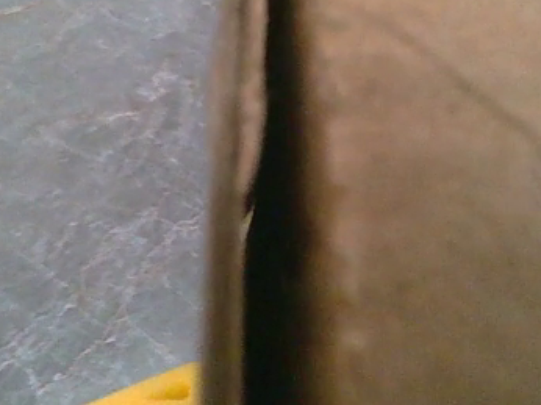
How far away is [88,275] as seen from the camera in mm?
236

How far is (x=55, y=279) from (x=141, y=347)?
42 mm

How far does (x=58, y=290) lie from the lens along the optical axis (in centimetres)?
22.9

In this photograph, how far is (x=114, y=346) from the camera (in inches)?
8.85

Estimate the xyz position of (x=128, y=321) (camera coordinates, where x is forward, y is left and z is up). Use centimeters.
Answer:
(23.2, 5.3, -4.4)

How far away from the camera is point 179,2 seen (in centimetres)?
34.6

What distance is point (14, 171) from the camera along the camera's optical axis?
0.25 m

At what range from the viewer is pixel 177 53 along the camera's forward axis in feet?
1.05

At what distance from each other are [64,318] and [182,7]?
198 millimetres

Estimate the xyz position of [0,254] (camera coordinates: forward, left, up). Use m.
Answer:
(0.229, 0.103, -0.020)

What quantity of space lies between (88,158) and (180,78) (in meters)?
0.07

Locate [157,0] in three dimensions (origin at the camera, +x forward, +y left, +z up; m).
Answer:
(0.341, 0.065, 0.116)

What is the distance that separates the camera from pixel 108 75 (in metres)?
0.30

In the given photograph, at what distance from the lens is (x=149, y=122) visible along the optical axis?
28.8 centimetres

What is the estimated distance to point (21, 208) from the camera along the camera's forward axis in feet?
0.79
